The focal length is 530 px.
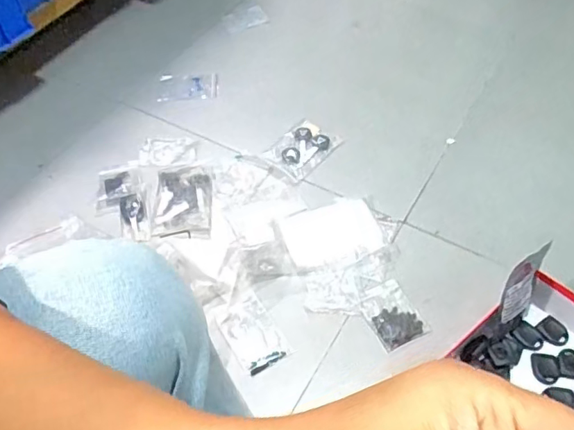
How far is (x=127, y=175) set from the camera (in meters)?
0.883

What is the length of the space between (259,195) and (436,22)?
61.8 centimetres

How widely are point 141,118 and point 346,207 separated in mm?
444

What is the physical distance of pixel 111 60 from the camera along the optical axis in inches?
42.19

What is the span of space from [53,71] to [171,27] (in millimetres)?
260

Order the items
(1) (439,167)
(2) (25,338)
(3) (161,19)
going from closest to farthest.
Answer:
(2) (25,338) < (1) (439,167) < (3) (161,19)

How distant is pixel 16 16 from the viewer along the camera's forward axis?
917 mm

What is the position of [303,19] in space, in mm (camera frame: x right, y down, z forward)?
(38, -444, 1194)

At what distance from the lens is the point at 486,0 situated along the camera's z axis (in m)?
1.259

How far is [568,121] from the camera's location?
1.070 metres

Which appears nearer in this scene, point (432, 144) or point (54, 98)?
point (432, 144)

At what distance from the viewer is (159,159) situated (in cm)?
92.1

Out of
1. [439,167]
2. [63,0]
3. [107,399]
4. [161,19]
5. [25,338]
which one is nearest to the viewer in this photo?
[107,399]

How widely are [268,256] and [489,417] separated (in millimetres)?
627

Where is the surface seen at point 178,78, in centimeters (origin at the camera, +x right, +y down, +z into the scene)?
(-21.9, -27.6, 105.9)

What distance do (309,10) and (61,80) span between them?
56.6cm

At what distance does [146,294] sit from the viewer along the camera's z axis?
24.8cm

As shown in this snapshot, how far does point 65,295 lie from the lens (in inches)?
9.29

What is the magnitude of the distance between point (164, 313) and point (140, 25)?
102.4 cm

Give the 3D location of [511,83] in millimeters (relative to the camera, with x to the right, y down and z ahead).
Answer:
(455, -267, 1066)

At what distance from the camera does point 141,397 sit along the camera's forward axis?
16.2 cm

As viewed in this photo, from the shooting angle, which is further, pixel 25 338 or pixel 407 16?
pixel 407 16

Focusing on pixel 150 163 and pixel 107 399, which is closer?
pixel 107 399
